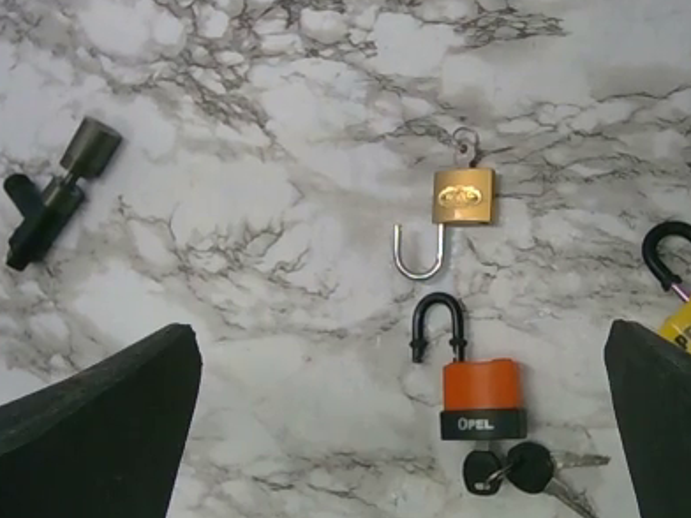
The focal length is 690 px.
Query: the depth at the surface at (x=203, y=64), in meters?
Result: 0.514 m, roughly.
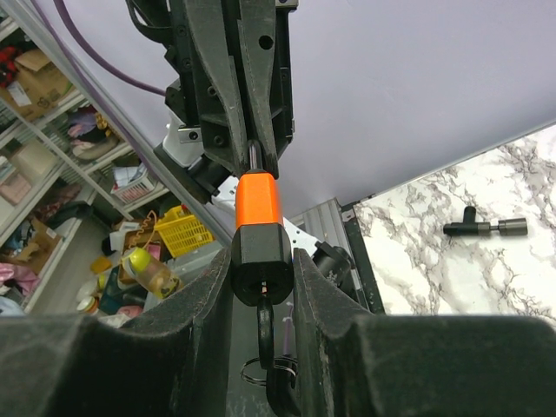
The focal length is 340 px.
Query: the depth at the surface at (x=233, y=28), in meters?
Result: 0.192 m, roughly.
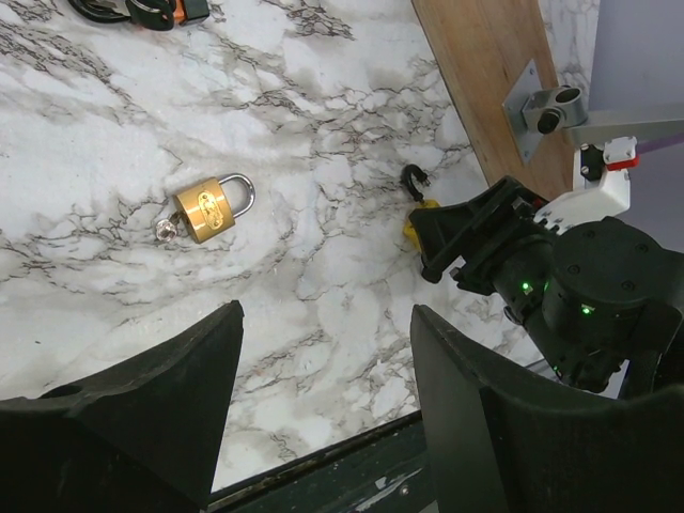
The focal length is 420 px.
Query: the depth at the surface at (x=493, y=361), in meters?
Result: 0.093 m, roughly.
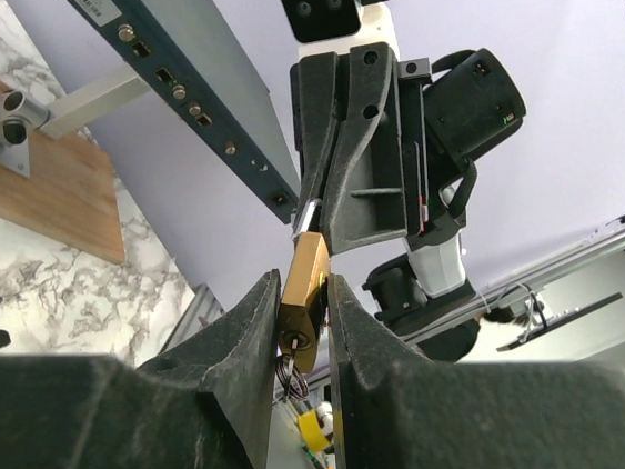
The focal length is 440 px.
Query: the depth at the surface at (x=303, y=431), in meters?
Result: 1.038 m, roughly.
